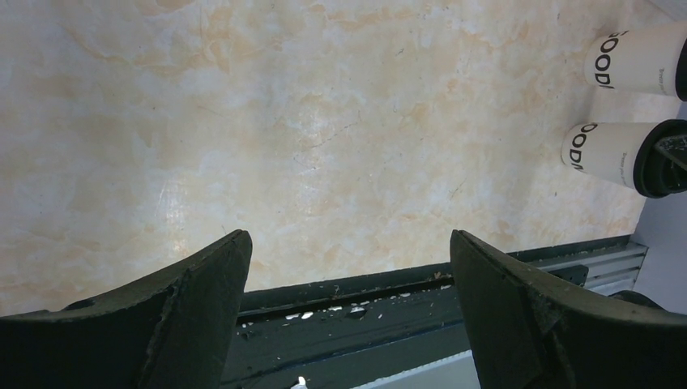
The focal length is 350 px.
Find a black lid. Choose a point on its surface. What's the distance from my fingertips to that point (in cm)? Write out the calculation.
Where the fingertips would meet: at (349, 240), depth ≈ 14.9 cm
Black lid: at (659, 176), depth ≈ 38.6 cm
Forward = object depth - fingertip depth = 38.6 - 14.9 = 23.7 cm
Right of the fingertips ≈ 34.6 cm
Down from the fingertips ≈ -4.0 cm
Straight-line distance = √(forward² + right² + down²) = √(23.7² + 34.6² + (-4.0)²) = 42.1 cm
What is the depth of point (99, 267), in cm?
26.3
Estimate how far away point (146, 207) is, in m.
0.265
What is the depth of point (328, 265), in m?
0.359
